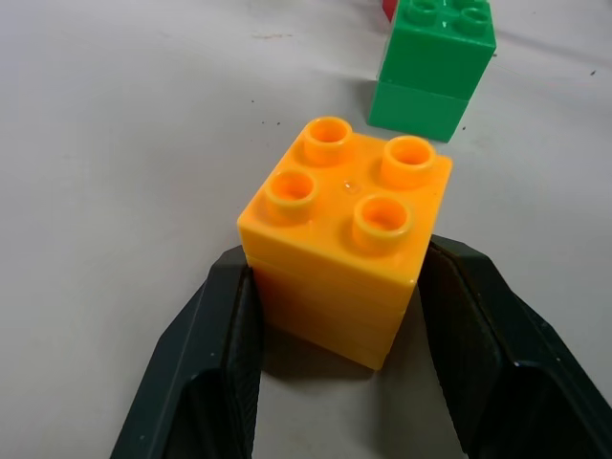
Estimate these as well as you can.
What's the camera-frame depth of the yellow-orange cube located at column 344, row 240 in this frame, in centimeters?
6.9 cm
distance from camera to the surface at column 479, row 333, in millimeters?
64 mm
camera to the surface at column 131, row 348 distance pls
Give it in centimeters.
8.8 cm
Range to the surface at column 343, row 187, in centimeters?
7.8 cm
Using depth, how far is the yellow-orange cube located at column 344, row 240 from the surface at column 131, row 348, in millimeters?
58 mm
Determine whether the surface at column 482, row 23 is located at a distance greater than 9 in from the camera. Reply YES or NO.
NO
